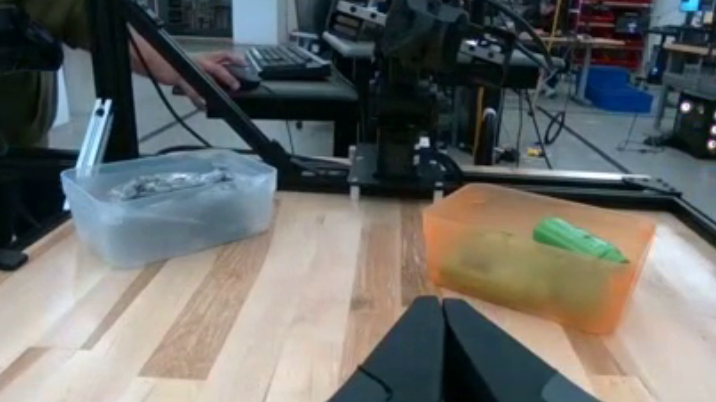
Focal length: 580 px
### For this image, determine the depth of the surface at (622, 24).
I'd say 506.6 centimetres.

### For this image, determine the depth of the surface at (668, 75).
I'd say 495.9 centimetres.

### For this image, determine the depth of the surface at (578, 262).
I'd say 44.5 centimetres.

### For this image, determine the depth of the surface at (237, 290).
I'd say 50.6 centimetres.

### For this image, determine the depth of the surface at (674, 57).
I'd say 509.0 centimetres.

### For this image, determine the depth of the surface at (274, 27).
I'd say 502.3 centimetres.

